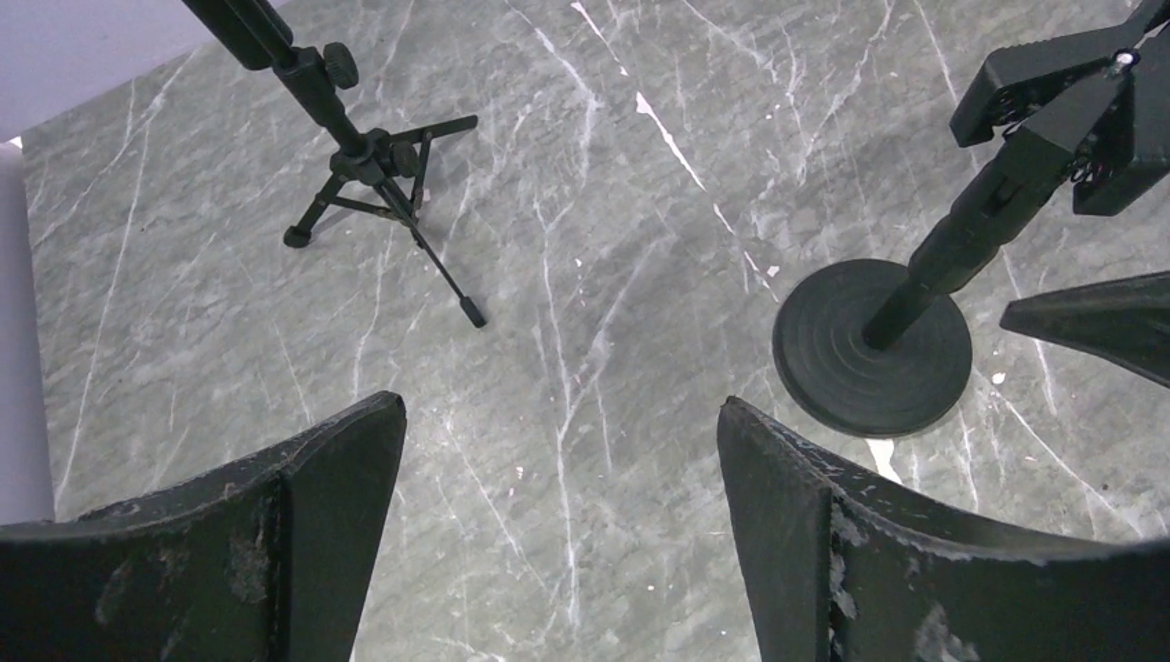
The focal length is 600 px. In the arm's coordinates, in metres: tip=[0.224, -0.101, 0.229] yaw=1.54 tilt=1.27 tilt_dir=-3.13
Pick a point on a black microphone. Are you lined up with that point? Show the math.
Black microphone: at (229, 31)
Where the gripper would land, going straight down: (626, 500)
Offset right in the image: about -0.176 m
Offset up in the image: about 0.204 m
Image right, in the arm's axes = (cos(yaw), sin(yaw)) = (cos(1.54), sin(1.54)) = (0.031, 1.000)
Image up, in the arm's axes = (-sin(yaw), cos(yaw)) = (-1.000, 0.031)
Move = offset right * image right + offset up * image up = -0.176 * (0.031, 1.000) + 0.204 * (-1.000, 0.031) = (-0.209, -0.170) m
Target = tip + move = (0.224, -0.101) + (-0.209, -0.170) = (0.015, -0.271) m
Distance to move = sqrt((-0.209)^2 + (-0.170)^2) = 0.269 m
Lined up (within 0.02 m)? 0.269 >= 0.02, so no
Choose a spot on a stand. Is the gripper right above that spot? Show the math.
Stand: at (871, 338)
Where the gripper would land, going straight down: (626, 500)
Offset right in the image: about 0.142 m
Offset up in the image: about 0.084 m
Image right, in the arm's axes = (cos(yaw), sin(yaw)) = (cos(1.54), sin(1.54)) = (0.031, 1.000)
Image up, in the arm's axes = (-sin(yaw), cos(yaw)) = (-1.000, 0.031)
Move = offset right * image right + offset up * image up = 0.142 * (0.031, 1.000) + 0.084 * (-1.000, 0.031) = (-0.080, 0.145) m
Target = tip + move = (0.224, -0.101) + (-0.080, 0.145) = (0.144, 0.044) m
Distance to move = sqrt((-0.080)^2 + 0.145^2) = 0.166 m
Lined up (within 0.02 m)? 0.166 >= 0.02, so no
